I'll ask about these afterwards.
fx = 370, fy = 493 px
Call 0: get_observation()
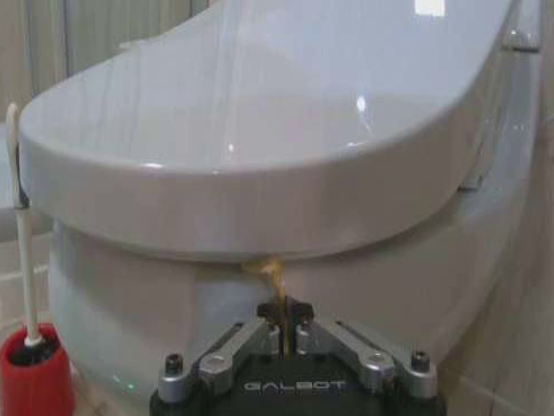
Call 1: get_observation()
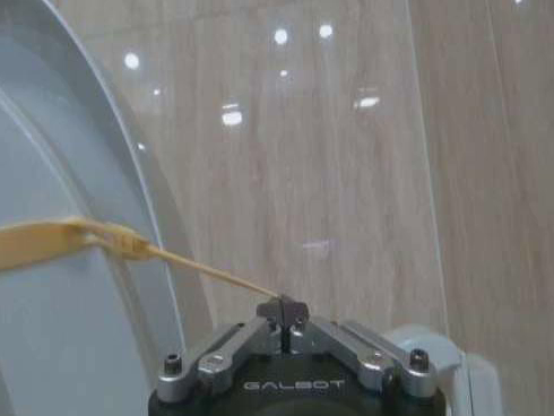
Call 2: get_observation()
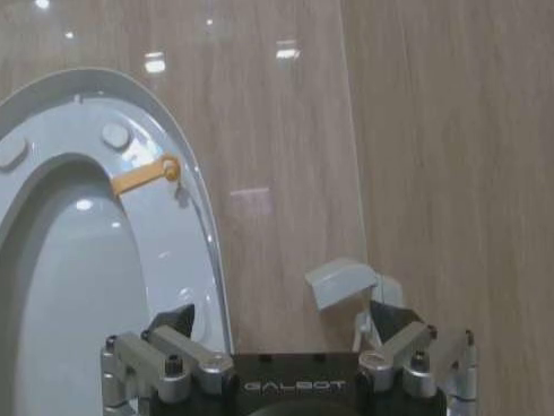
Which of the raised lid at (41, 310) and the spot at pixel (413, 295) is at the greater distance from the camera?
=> spot at pixel (413, 295)
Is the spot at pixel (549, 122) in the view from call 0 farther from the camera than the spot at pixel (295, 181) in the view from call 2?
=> Nope
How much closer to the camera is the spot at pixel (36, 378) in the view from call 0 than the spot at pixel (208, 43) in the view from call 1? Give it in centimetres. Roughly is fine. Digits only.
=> 19
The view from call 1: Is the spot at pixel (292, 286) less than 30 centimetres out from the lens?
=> Nope
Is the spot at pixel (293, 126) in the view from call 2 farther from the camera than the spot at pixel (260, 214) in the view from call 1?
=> Yep
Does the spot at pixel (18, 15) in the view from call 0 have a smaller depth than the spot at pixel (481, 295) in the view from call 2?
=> Nope
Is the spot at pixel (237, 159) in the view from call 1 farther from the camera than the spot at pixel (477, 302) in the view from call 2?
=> Yep
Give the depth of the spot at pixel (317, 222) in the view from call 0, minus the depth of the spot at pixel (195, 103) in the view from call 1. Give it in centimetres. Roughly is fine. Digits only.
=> -50
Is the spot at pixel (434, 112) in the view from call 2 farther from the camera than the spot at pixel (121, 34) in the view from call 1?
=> Nope
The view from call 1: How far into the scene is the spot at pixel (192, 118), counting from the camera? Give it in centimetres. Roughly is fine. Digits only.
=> 70
